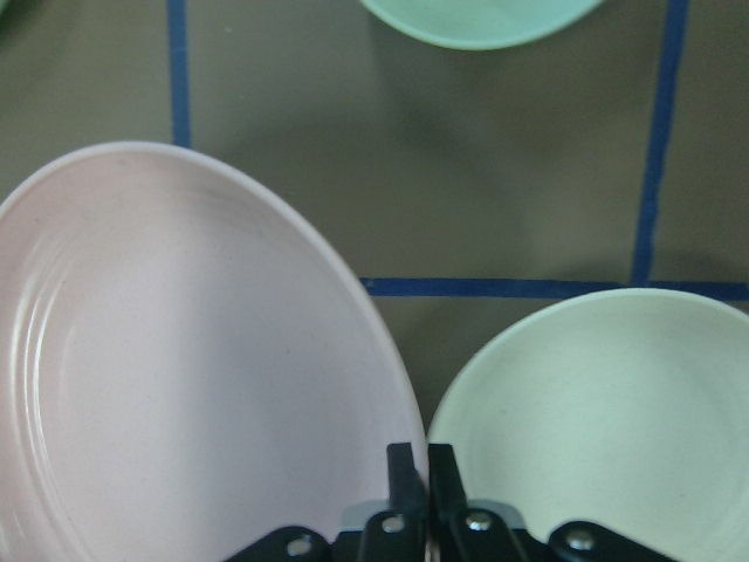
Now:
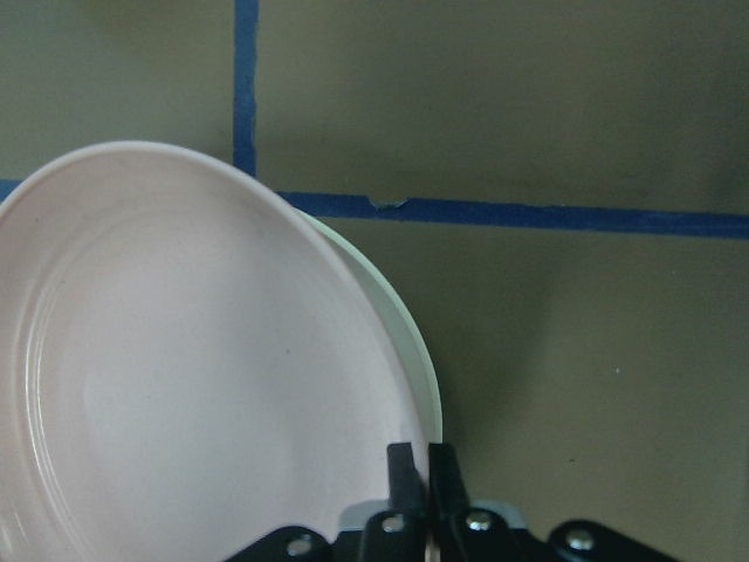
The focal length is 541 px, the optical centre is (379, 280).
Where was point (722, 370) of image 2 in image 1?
out of view
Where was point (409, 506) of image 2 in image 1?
on the gripper
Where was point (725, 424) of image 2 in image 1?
out of view
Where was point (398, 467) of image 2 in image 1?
on the gripper
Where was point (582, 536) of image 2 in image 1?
on the gripper
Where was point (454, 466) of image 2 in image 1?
on the gripper
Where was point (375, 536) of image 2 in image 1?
on the gripper
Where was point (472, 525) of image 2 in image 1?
on the gripper
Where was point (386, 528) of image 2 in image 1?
on the gripper
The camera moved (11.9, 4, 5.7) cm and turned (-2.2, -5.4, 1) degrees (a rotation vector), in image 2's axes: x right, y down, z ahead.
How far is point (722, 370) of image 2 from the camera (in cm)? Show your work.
Same point in image 1: out of view, so can't triangulate
Depth by eye ≈ 21.6 cm
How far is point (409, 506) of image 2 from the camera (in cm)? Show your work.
Same point in image 1: it moves with the camera, so can't triangulate
Depth by eye ≈ 12.3 cm
